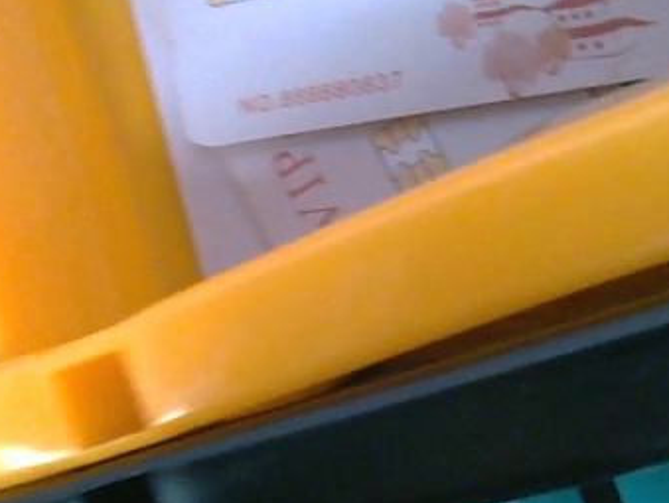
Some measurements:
farther from camera (the point at column 445, row 391 vs the point at column 375, row 107): the point at column 375, row 107
measured depth of the orange bin at column 32, row 166: 12.1 cm
